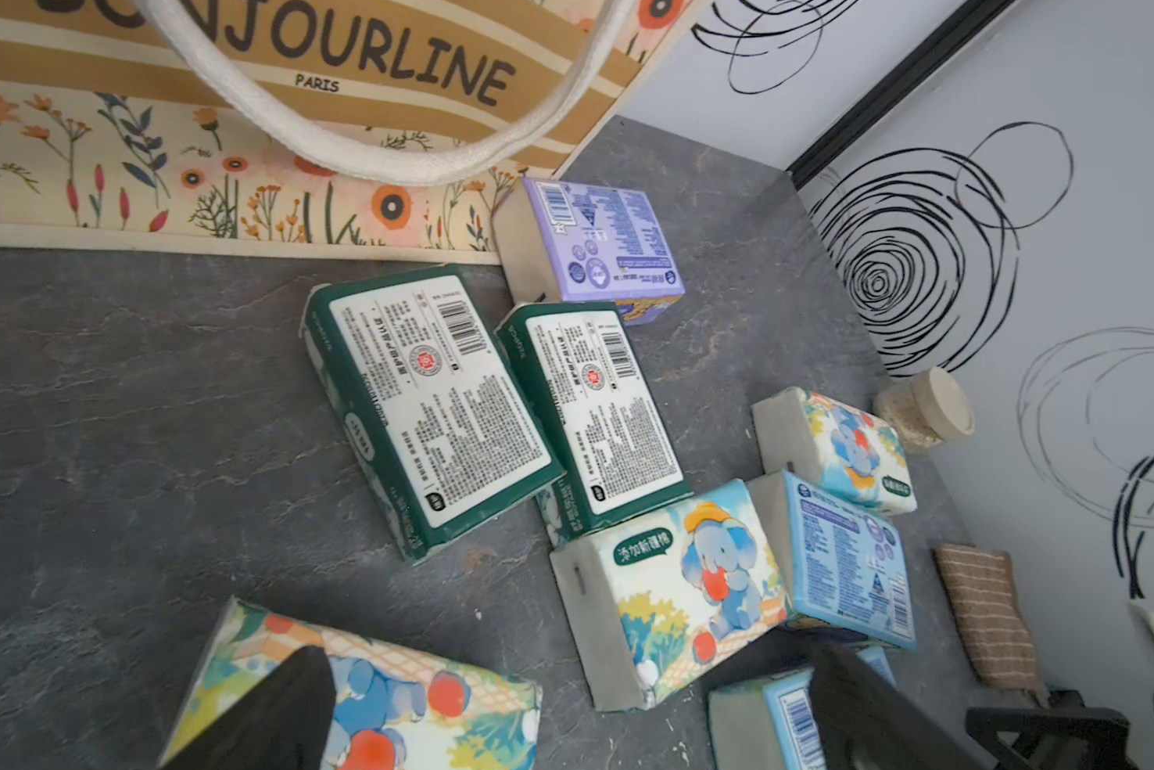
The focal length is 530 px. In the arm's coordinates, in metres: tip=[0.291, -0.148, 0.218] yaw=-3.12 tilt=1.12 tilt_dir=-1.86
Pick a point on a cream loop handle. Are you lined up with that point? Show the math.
Cream loop handle: at (342, 154)
Where the gripper would land if lowered vertically: (366, 695)
Error right in the picture ≈ -0.063 m
Error up in the picture ≈ 0.190 m
Picture right, in the arm's axes = (cos(yaw), sin(yaw)) = (cos(-3.12), sin(-3.12)) = (-1.000, -0.022)
Picture up, in the arm's axes = (-sin(yaw), cos(yaw)) = (0.022, -1.000)
Move = error right · picture right + error up · picture up = -0.063 · (-1.000, -0.022) + 0.190 · (0.022, -1.000) = (0.067, -0.189) m
Goal = tip + move = (0.291, -0.148) + (0.067, -0.189) = (0.358, -0.337) m
Length of the move = √(0.067² + (-0.189)²) = 0.201 m
Lined up (within 0.02 m)? 0.201 ≥ 0.02, so no
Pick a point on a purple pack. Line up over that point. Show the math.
Purple pack: at (582, 246)
Where the gripper would land if lowered vertically: (366, 695)
Error right in the picture ≈ 0.100 m
Error up in the picture ≈ 0.267 m
Picture right, in the arm's axes = (cos(yaw), sin(yaw)) = (cos(-3.12), sin(-3.12)) = (-1.000, -0.022)
Picture up, in the arm's axes = (-sin(yaw), cos(yaw)) = (0.022, -1.000)
Move = error right · picture right + error up · picture up = 0.100 · (-1.000, -0.022) + 0.267 · (0.022, -1.000) = (-0.094, -0.269) m
Goal = tip + move = (0.291, -0.148) + (-0.094, -0.269) = (0.197, -0.417) m
Length of the move = √((-0.094)² + (-0.269)²) = 0.285 m
Lined up to begin with (within 0.02 m)? 0.285 ≥ 0.02, so no
